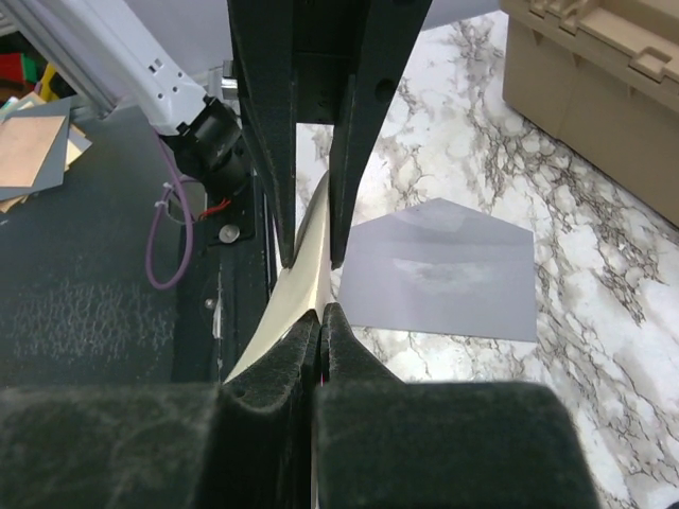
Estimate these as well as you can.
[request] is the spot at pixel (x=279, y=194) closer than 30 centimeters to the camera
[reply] Yes.
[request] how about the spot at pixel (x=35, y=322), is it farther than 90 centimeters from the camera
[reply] No.
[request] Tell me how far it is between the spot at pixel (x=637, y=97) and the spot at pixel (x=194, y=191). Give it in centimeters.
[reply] 56.3 centimeters.
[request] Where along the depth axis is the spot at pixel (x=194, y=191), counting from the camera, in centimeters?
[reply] 63.2 centimeters.
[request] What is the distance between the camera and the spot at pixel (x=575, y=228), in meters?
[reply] 0.481 meters.
